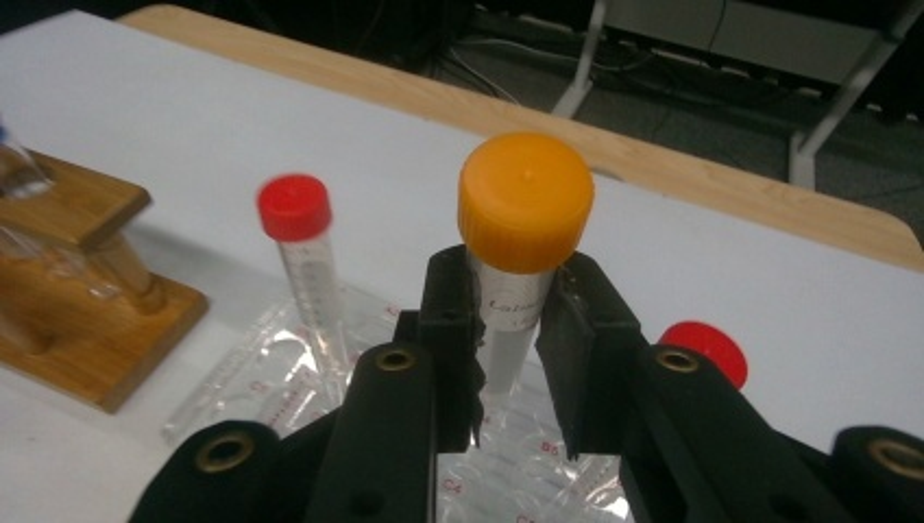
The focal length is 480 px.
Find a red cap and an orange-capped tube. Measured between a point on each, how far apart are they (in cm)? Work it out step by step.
Red cap: pixel (293, 203), depth ≈ 13.8 cm
Orange-capped tube: pixel (524, 179), depth ≈ 6.0 cm
Offset across the image ≈ 5.7 cm
Depth offset = 13.8 − 6.0 = 7.8 cm
Straight-line distance = √(offset across the image² + depth offset²) = √(5.7² + 7.8²) = 9.7 cm
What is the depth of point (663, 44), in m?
1.87
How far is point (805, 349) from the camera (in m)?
0.27
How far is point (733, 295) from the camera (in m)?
0.29
